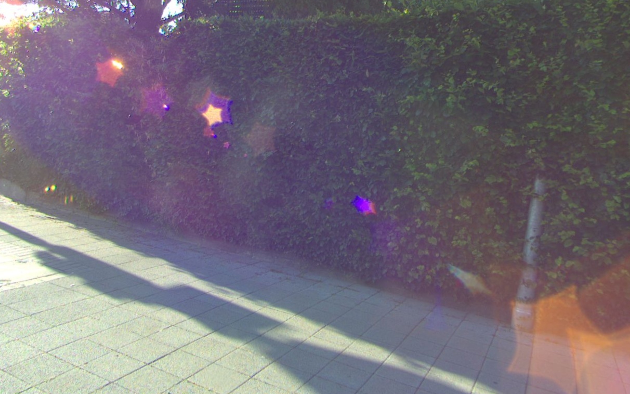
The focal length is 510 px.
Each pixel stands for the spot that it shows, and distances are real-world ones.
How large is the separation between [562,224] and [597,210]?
320 millimetres

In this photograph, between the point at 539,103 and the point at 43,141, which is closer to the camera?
the point at 539,103

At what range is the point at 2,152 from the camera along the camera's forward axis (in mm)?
8343

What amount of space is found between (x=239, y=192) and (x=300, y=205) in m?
0.83

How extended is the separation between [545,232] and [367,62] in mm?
2358

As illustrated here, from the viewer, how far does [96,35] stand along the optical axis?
6.90m

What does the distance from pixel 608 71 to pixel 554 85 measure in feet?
1.42

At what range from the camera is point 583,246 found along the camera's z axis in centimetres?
480

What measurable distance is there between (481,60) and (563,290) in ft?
7.07

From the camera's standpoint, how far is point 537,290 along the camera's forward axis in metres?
5.03

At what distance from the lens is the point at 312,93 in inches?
225

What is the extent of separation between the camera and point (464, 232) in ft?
17.3

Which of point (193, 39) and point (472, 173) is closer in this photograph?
point (472, 173)

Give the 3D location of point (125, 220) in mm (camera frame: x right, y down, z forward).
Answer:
(-2782, 330, 7312)

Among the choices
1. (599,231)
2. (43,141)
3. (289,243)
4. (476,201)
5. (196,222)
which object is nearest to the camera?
(599,231)

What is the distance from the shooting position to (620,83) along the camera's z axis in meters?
4.59

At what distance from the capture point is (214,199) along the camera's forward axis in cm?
644

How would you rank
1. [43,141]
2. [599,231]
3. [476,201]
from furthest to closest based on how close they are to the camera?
[43,141], [476,201], [599,231]

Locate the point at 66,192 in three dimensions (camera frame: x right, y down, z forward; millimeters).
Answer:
(-3903, -70, 7699)

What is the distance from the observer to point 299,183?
19.7 ft

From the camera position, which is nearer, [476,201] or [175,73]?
[476,201]

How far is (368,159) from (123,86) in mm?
3636

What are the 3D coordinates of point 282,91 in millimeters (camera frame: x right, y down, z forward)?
(-387, -1183, 5903)
